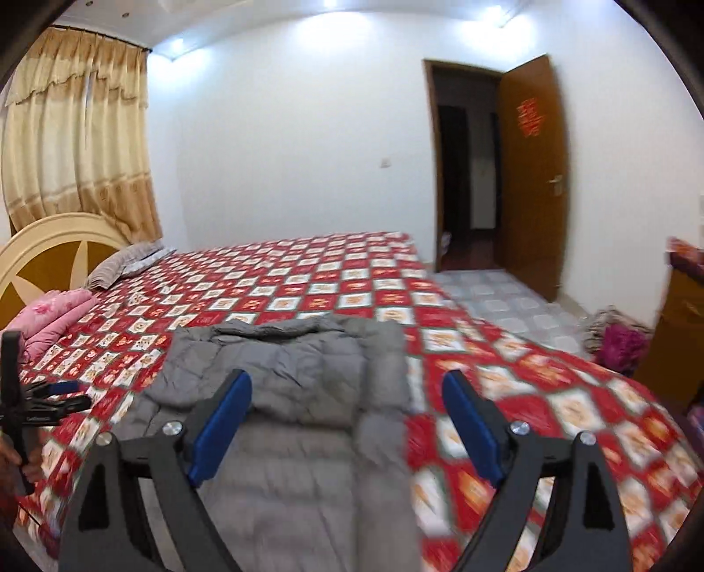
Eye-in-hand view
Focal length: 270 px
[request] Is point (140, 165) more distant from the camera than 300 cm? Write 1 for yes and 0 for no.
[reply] 0
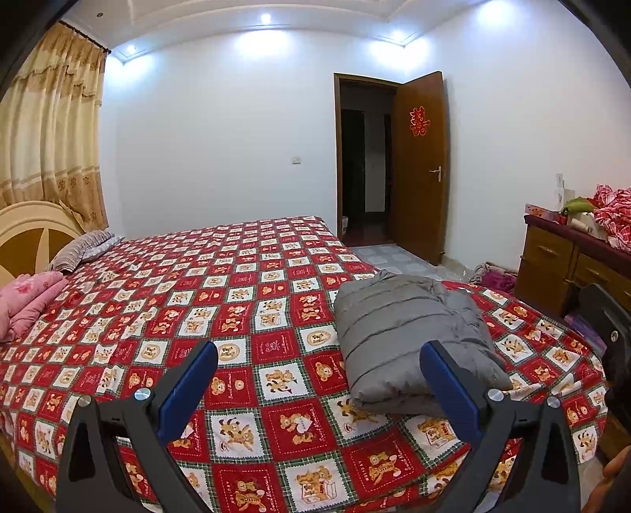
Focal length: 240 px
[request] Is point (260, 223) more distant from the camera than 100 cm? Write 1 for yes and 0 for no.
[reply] 1
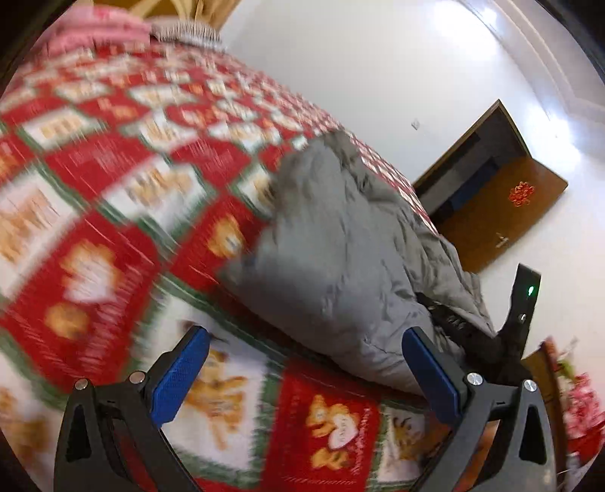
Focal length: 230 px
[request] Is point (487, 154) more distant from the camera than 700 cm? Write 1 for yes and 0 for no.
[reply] 0
